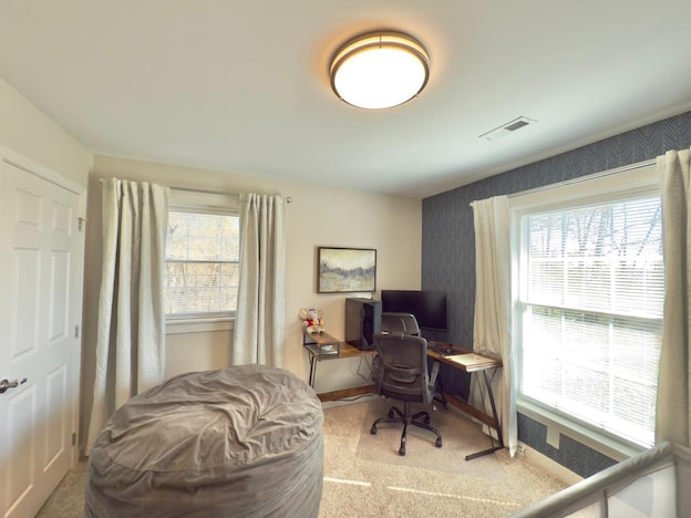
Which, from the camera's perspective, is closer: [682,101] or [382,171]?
[682,101]

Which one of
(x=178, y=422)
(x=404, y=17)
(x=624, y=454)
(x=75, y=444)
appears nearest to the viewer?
(x=404, y=17)

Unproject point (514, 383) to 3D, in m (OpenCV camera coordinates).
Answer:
(1.45, 1.07, 2.42)

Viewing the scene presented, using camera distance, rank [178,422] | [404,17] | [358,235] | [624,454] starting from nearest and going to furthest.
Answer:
[404,17] → [178,422] → [624,454] → [358,235]

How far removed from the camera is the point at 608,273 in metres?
1.97

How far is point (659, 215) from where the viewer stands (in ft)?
5.67

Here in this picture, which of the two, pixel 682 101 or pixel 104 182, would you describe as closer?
pixel 682 101

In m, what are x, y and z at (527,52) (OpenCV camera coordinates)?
(0.78, -0.88, 1.20)

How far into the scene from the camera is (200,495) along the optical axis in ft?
4.00

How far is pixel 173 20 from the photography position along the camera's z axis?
3.49 ft

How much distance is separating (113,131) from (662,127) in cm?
354

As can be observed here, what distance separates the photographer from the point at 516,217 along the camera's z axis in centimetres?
254

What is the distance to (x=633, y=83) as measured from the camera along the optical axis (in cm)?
139

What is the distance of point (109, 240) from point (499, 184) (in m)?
3.46

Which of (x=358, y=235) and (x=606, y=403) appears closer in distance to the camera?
(x=606, y=403)

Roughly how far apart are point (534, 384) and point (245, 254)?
9.33 ft

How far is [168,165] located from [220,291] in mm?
1286

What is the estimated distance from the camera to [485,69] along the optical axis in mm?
1305

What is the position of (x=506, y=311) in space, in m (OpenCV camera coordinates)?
(1.40, 0.46, 2.45)

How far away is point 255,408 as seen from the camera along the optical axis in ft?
5.65

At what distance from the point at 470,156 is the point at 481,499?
2523mm

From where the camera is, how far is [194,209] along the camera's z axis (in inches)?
109

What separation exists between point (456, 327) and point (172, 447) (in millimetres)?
2750
